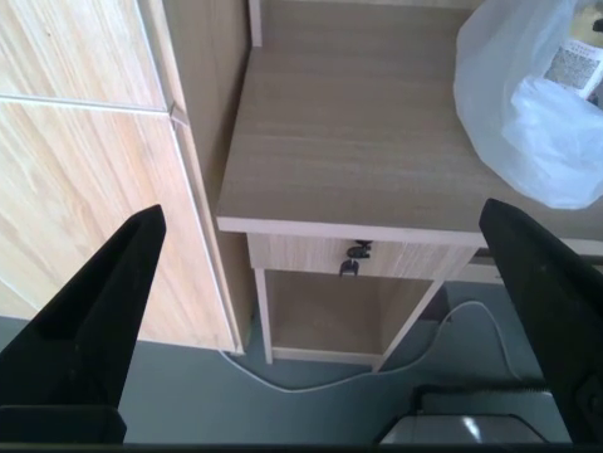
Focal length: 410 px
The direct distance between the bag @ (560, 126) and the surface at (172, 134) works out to 15.4in.
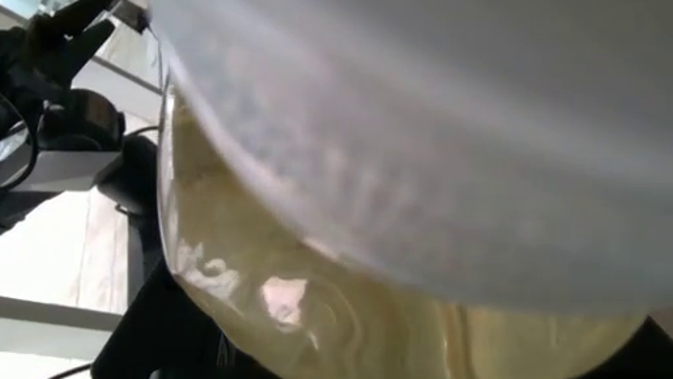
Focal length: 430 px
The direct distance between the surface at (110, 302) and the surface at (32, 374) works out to 15.3in.
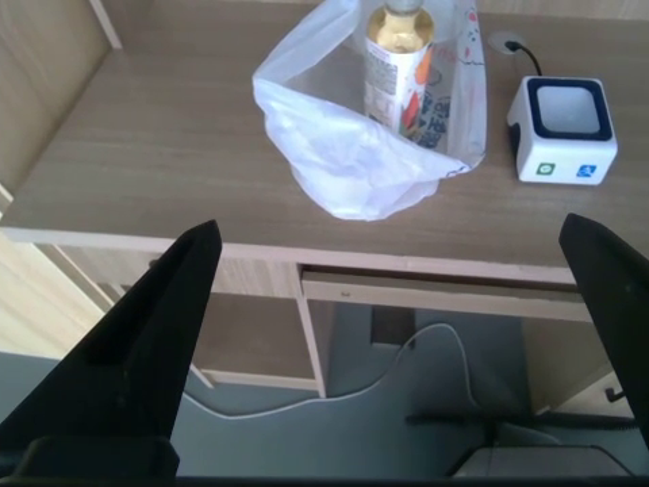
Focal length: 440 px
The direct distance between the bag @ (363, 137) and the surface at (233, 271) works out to 9.8in.
